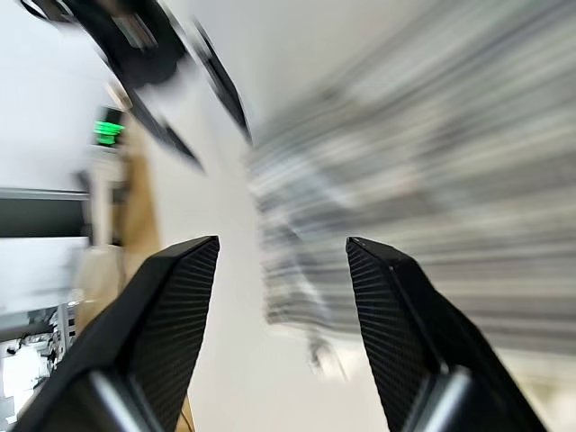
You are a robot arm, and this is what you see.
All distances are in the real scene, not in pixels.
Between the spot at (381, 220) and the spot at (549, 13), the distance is 13.0 centimeters.
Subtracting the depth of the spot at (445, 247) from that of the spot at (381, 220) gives 2.7 centimeters.
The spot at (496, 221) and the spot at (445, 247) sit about 2.8 centimeters from each other.
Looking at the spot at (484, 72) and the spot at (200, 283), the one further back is the spot at (484, 72).
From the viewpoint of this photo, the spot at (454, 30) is 15.5 centimeters away.
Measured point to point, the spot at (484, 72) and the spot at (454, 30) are 3.3 centimeters apart.
